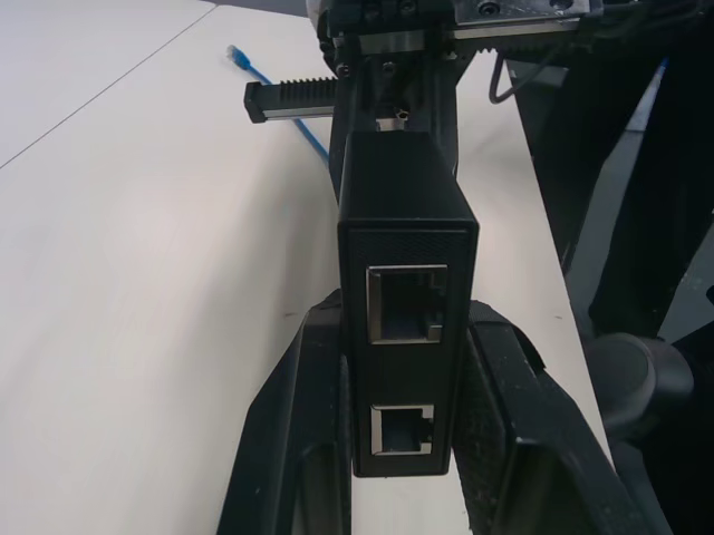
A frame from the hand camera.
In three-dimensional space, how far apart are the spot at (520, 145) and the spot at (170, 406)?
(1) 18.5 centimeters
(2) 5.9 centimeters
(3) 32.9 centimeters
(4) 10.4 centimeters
3

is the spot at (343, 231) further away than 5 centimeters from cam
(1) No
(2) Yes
2

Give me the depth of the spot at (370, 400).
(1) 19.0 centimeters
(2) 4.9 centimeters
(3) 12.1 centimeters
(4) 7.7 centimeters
4

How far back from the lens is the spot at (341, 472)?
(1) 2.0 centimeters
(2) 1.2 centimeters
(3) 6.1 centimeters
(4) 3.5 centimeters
3

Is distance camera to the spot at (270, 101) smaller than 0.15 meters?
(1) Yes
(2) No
2

